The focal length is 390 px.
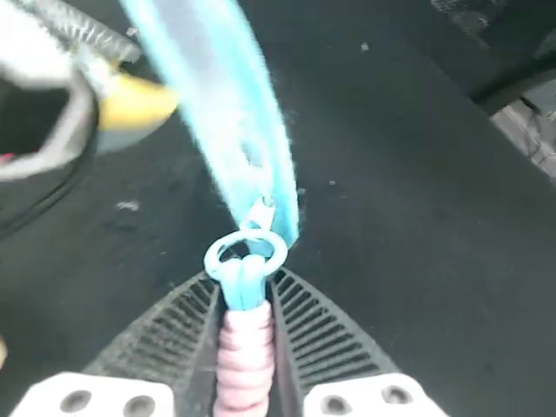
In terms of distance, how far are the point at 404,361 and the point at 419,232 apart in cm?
11.5

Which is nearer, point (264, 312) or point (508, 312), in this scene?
point (264, 312)

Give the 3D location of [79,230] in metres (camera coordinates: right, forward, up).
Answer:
(-0.152, 0.311, -0.022)

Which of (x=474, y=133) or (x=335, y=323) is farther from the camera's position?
(x=474, y=133)

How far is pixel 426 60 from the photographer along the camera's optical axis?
1.443 feet

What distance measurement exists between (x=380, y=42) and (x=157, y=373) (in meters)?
0.436

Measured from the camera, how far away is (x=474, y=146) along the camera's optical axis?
413 millimetres

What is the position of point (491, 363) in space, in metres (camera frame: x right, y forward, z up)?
(0.189, 0.342, -0.139)

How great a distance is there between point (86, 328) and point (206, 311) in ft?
0.757

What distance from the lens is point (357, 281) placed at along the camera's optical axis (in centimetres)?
34.2

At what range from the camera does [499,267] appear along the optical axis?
0.373 m

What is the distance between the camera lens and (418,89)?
42.3cm

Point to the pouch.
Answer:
(226, 113)

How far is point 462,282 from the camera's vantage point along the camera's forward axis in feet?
1.185

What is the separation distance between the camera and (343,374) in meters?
0.083

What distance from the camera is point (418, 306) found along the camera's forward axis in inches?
13.61

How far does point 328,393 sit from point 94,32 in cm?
19.4

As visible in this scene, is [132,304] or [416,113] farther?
[416,113]
